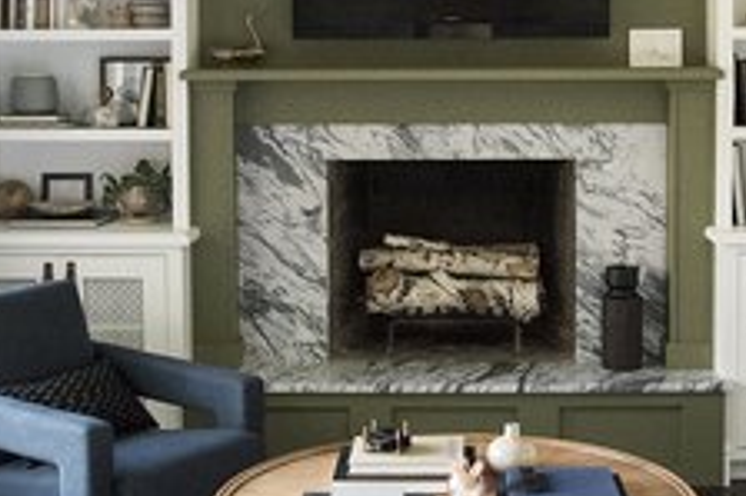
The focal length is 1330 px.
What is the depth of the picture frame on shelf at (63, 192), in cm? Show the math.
Edge pixels: (39, 190), (94, 190)
Real size ~ 20.4 cm
Size in the image = 94 - 39 = 55 px
Distance = focal length * real size / size in the image = 1330 * 20.4 / 55 = 493.3 cm
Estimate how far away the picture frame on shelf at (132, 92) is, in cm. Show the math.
Edge pixels: (130, 57), (130, 128)
Real size ~ 25.5 cm
Size in the image = 128 - 57 = 71 px
Distance = focal length * real size / size in the image = 1330 * 25.5 / 71 = 477.7 cm
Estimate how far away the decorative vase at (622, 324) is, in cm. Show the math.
Edge pixels: (620, 262), (622, 372)
Real size ~ 38.4 cm
Size in the image = sqrt((622 - 620)**2 + (372 - 262)**2) = 110 px
Distance = focal length * real size / size in the image = 1330 * 38.4 / 110 = 464.3 cm
